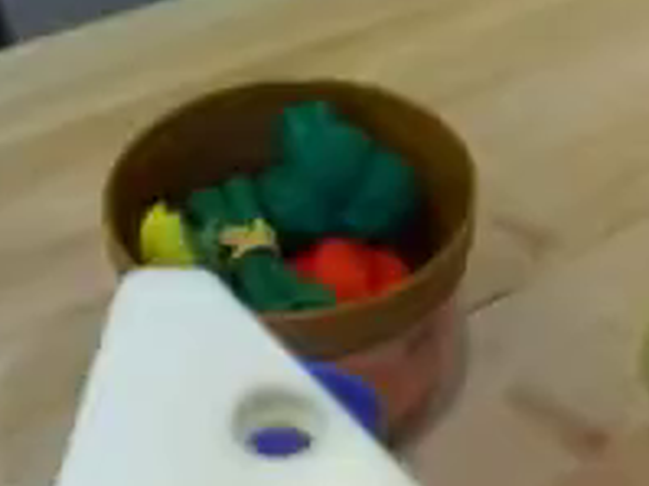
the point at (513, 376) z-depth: 49.9 cm
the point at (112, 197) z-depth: 44.4 cm
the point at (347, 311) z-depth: 39.3 cm
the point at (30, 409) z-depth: 49.7 cm
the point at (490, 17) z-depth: 71.6 cm
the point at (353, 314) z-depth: 39.5 cm
